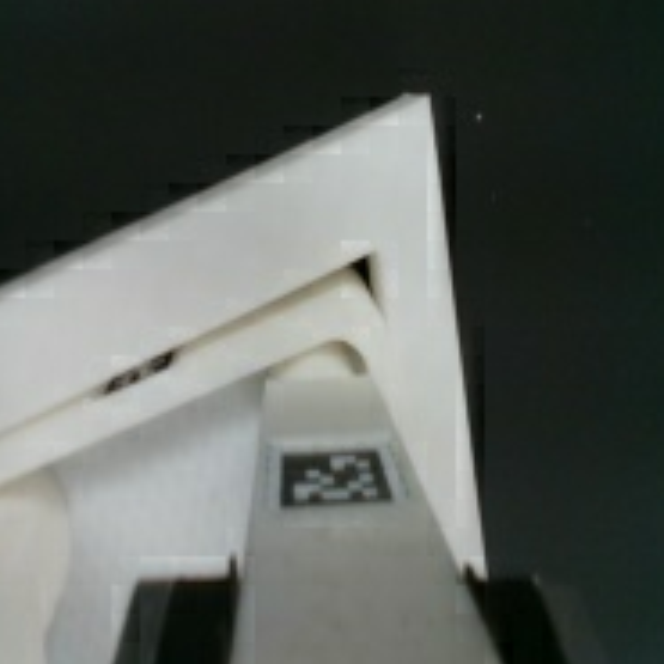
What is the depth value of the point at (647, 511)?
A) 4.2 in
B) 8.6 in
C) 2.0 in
B)
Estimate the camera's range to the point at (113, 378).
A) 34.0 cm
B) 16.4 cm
B)
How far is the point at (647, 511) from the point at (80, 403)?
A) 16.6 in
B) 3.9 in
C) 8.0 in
C)
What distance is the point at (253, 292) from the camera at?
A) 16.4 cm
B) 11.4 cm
A)
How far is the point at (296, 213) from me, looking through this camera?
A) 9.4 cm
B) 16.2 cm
B)
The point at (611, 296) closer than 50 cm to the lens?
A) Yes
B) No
A)
